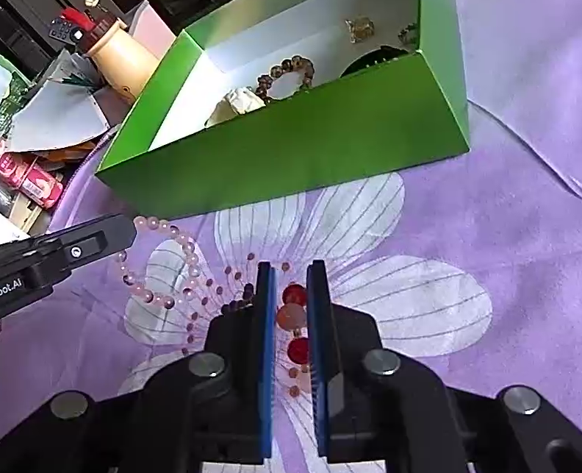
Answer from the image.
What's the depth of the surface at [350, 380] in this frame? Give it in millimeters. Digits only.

81

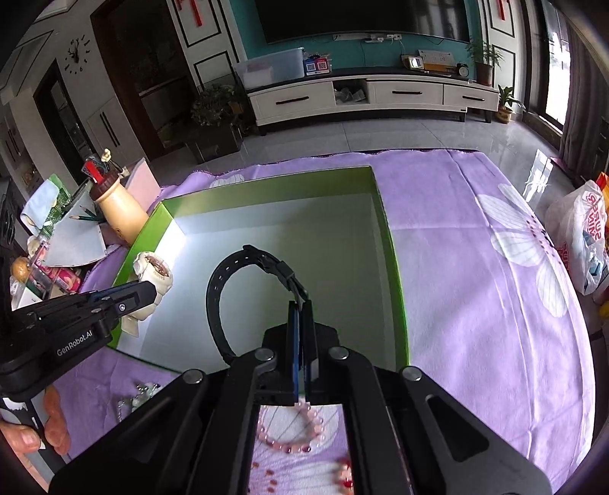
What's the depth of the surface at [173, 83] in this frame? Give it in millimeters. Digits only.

2366

